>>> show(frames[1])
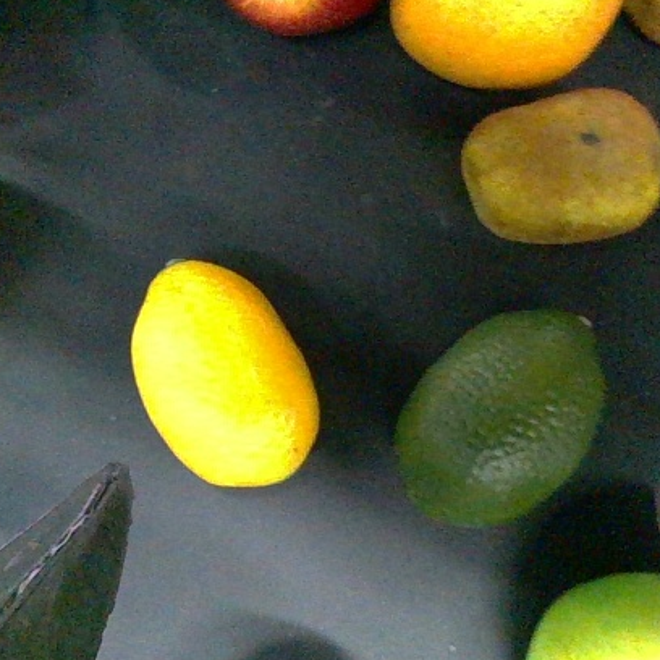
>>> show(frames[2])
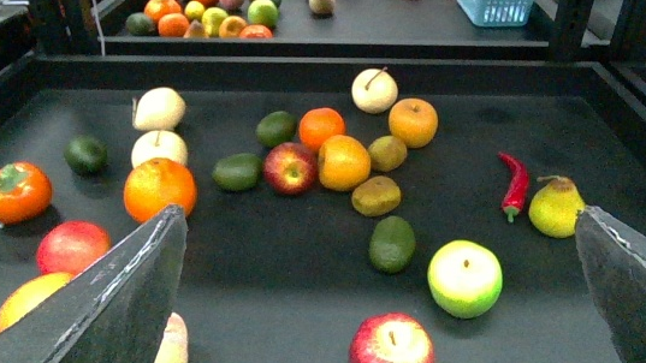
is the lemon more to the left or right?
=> right
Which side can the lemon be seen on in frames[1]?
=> left
